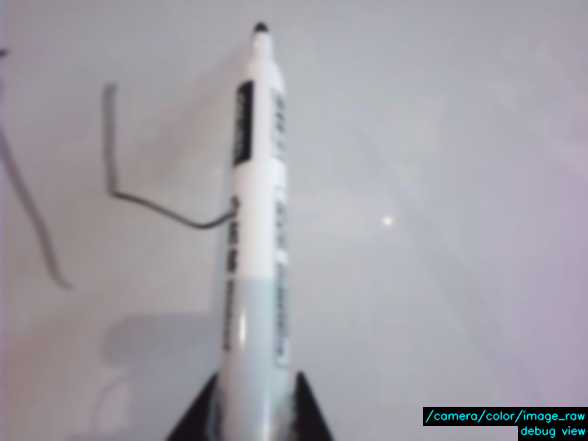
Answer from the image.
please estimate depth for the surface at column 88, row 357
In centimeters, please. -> 27.6
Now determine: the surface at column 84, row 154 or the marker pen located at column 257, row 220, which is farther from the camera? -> surface at column 84, row 154
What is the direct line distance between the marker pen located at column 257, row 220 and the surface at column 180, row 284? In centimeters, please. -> 16.4
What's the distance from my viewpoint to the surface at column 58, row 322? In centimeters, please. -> 27.0
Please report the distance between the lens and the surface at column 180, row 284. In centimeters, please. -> 24.5
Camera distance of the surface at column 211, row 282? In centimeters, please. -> 24.0
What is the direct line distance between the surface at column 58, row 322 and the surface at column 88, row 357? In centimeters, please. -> 3.0
